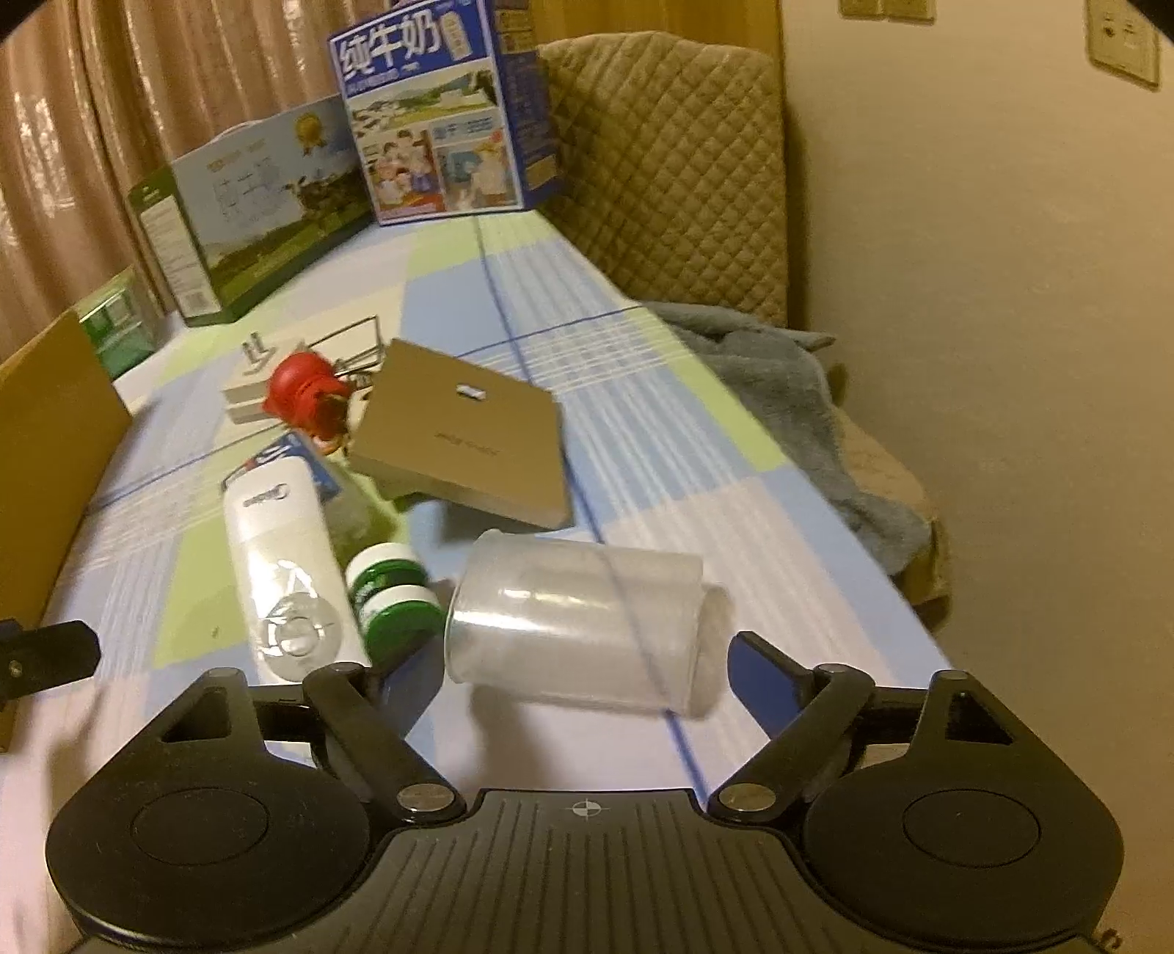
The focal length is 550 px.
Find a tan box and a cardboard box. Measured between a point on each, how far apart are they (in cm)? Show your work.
Tan box: at (450, 428), depth ≈ 22.8 cm
Cardboard box: at (442, 84), depth ≈ 44.4 cm
Offset across the image ≈ 42.9 cm
Depth offset = 44.4 − 22.8 = 21.6 cm
Total distance = √(offset across the image² + depth offset²) = √(42.9² + 21.6²) = 48.0 cm
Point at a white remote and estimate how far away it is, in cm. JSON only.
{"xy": [291, 588], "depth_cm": 17.8}
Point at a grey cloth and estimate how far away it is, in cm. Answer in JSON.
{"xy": [768, 365], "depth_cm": 65.5}
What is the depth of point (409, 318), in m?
0.39
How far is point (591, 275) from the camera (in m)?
0.40
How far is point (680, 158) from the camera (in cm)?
63.8
